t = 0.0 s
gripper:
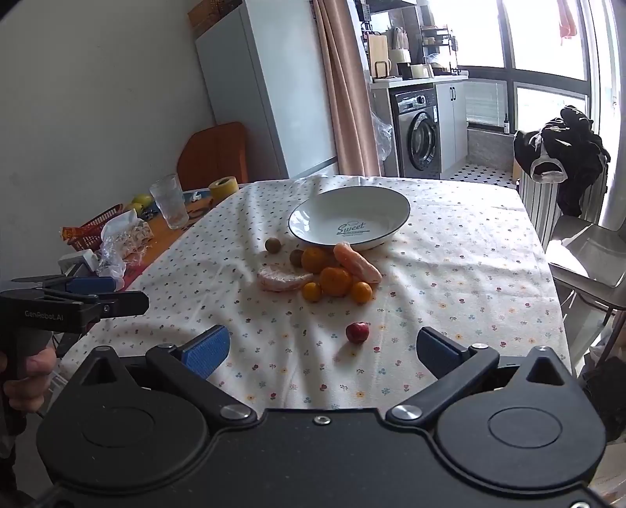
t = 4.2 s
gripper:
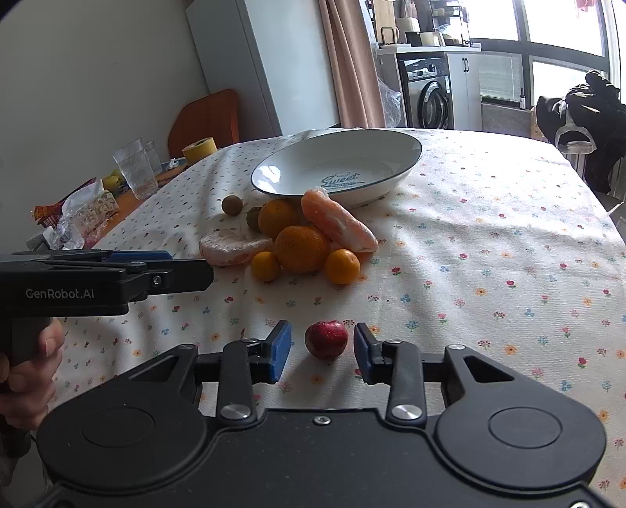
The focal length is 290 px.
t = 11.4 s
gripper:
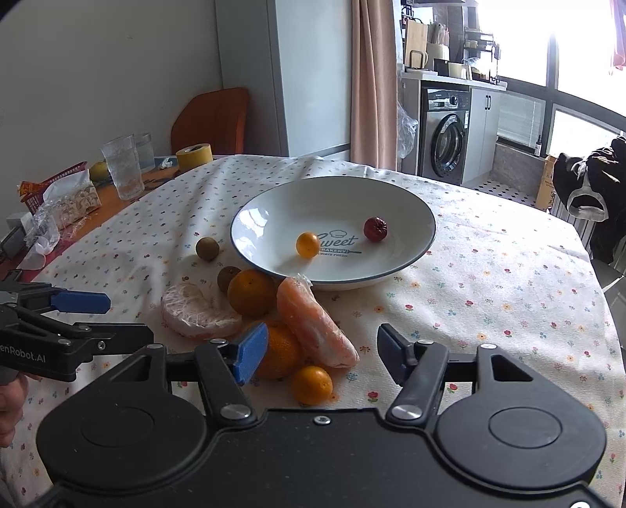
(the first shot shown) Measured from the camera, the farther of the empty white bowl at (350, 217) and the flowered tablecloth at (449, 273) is the empty white bowl.
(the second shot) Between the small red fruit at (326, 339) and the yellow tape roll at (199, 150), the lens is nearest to the small red fruit.
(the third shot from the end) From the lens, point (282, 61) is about 40.7 inches away.
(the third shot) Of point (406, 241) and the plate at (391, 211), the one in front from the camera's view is point (406, 241).
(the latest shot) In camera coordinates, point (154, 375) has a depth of 2.6 inches.
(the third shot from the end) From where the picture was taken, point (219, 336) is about 4.6 inches away.
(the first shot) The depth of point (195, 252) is 21.5 inches.
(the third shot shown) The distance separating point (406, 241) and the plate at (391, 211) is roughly 2.3 inches.
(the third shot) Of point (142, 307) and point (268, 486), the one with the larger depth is point (142, 307).
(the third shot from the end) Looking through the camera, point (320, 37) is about 43.1 inches away.
